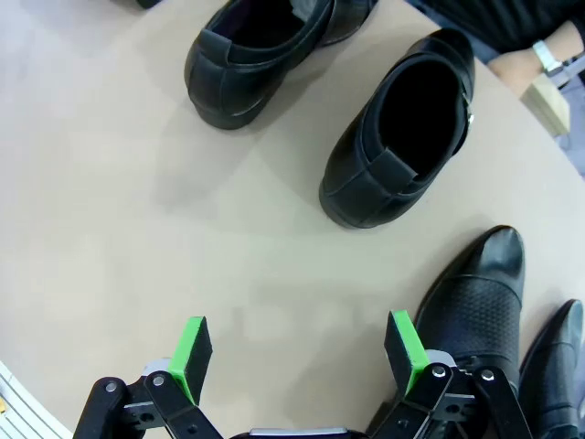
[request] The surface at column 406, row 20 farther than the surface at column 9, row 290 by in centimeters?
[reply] Roughly 10.6 centimetres
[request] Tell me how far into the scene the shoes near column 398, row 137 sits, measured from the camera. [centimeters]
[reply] Roughly 21.6 centimetres
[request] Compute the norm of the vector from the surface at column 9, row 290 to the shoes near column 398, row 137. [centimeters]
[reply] Roughly 35.4 centimetres
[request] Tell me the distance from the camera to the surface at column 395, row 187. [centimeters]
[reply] Roughly 19.5 centimetres
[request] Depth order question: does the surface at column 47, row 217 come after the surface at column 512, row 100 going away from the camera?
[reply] No
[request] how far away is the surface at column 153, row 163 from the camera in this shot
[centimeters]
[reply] Roughly 25.9 centimetres
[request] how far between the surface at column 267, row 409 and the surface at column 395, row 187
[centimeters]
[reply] Roughly 19.8 centimetres
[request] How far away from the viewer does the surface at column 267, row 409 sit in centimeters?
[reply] Roughly 24.3 centimetres
